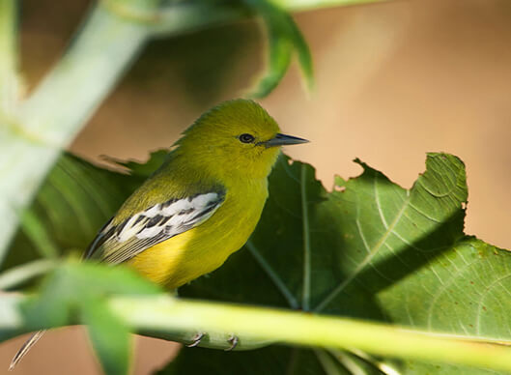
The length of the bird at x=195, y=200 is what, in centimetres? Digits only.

11.5

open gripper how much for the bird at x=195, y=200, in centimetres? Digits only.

3.6

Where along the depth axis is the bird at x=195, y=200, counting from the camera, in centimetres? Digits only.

32.0

